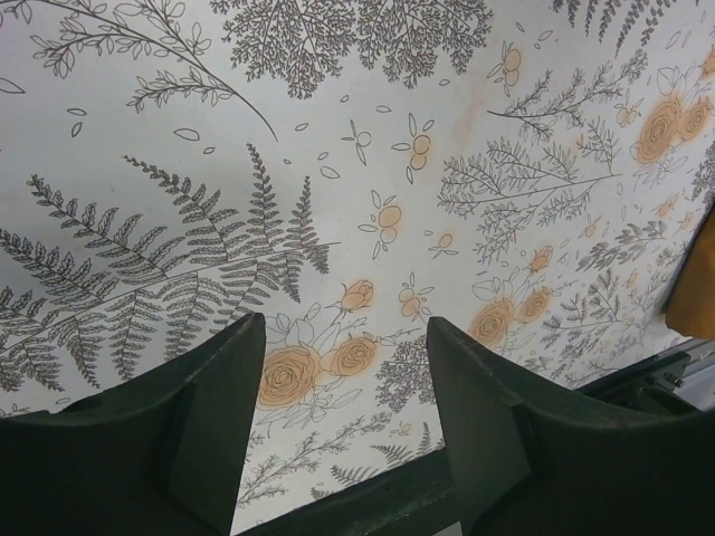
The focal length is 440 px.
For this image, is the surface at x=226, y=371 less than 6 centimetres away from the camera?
no
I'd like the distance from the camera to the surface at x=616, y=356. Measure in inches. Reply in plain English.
From where the picture was taken, the surface at x=616, y=356 is about 16.6 inches away.
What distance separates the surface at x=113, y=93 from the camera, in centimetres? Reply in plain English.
The surface at x=113, y=93 sits 13.9 centimetres from the camera.
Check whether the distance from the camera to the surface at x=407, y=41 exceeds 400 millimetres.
no
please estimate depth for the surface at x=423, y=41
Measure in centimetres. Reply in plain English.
From the viewpoint of this photo, the surface at x=423, y=41 is 18.2 centimetres away.
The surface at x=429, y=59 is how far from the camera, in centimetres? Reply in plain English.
Relative to the camera, the surface at x=429, y=59 sits at a depth of 18.7 centimetres.
